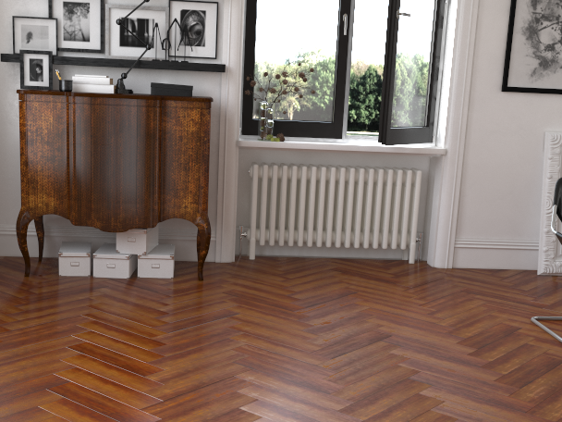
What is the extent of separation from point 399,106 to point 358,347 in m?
2.29

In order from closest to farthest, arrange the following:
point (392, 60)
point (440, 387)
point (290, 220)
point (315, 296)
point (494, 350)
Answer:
point (440, 387) → point (494, 350) → point (315, 296) → point (392, 60) → point (290, 220)

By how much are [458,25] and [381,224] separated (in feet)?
5.15

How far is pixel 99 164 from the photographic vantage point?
5.23 meters

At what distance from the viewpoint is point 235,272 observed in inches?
228

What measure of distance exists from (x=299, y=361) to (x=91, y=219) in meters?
1.97

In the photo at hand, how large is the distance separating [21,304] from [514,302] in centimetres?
310

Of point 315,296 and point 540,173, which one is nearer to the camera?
point 315,296

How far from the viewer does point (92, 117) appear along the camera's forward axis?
5179 mm

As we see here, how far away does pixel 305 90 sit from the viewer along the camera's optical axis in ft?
20.6

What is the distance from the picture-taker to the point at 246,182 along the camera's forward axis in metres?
6.44

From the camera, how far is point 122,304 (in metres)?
4.82

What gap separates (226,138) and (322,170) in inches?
30.9

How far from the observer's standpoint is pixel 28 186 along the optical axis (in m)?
5.26

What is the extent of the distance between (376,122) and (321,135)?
328 centimetres

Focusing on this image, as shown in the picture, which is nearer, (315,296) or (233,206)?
(315,296)

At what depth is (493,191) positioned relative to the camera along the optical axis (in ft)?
20.6

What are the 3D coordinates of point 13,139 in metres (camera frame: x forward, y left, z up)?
(5.83, 1.90, 0.51)

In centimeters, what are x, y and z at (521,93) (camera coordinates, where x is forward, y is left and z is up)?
(617, -177, 86)

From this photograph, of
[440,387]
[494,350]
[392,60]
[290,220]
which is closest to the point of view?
[440,387]

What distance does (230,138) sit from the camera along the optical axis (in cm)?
596

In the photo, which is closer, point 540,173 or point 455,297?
point 455,297

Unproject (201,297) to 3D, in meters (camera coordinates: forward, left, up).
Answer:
(5.06, 0.50, -0.54)
